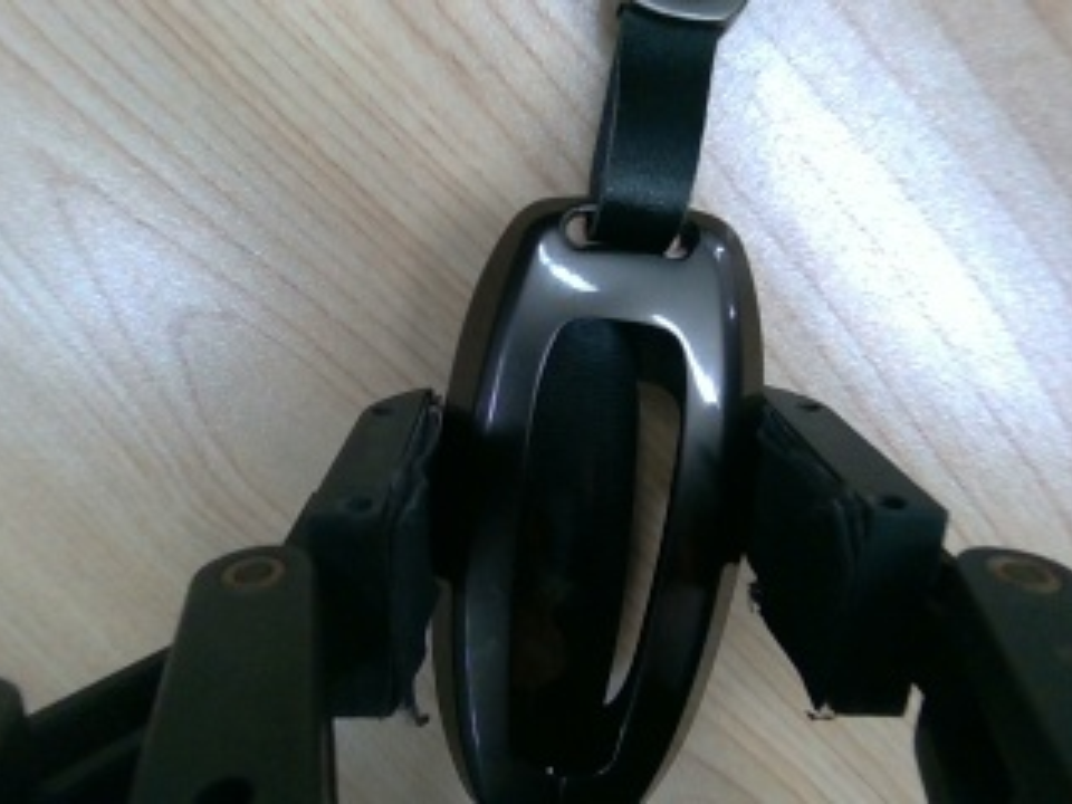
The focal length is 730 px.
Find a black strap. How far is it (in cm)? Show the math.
Position in the image: (654, 102)
Opposite edges: (603, 121), (702, 140)
Size in the image = √((702 − 603)² + (140 − 121)²) = 101 px
Physical size ≈ 1.1 cm
Distance from the camera = focal length × physical size ÷ size in the image = 730 × 1.1 ÷ 101 = 8.0 cm
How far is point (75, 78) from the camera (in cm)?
10.9
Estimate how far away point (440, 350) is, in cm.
11.6
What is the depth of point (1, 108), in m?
0.11
